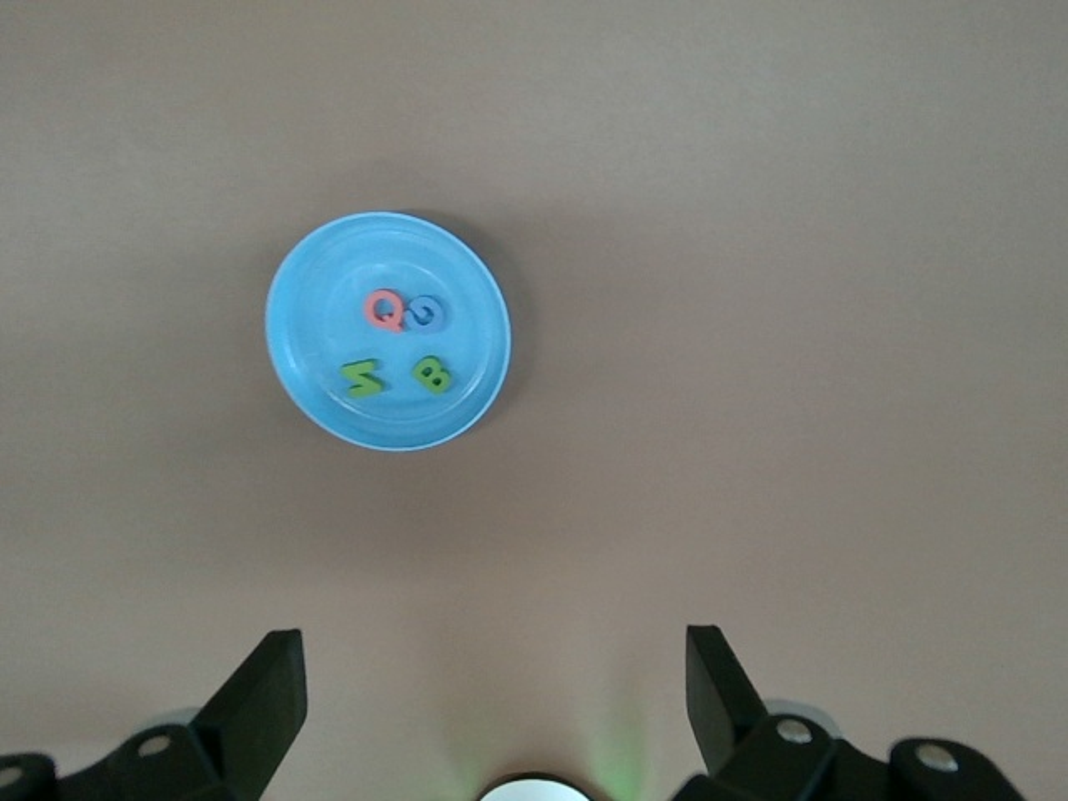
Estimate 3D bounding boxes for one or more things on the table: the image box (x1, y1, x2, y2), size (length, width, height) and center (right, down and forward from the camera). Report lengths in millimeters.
1. blue plate: [265, 212, 511, 451]; [192, 192, 21]; [-118, -54, 535] mm

